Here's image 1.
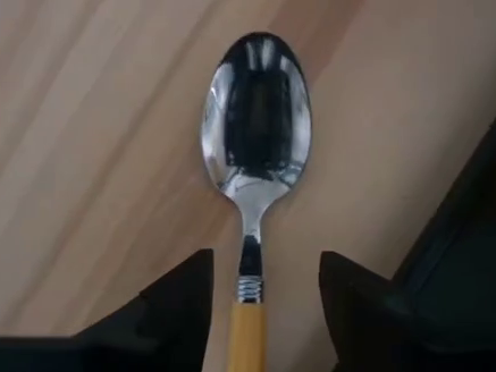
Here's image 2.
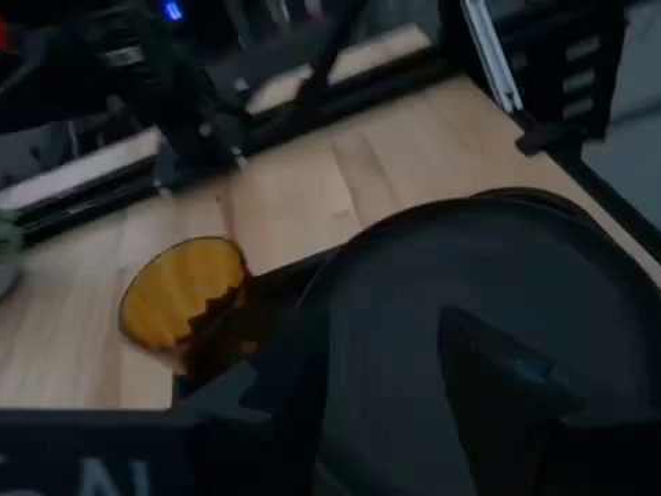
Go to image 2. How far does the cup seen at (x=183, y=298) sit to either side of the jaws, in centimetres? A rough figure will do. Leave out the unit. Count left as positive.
12
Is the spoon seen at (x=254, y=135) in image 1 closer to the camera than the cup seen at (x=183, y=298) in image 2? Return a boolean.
True
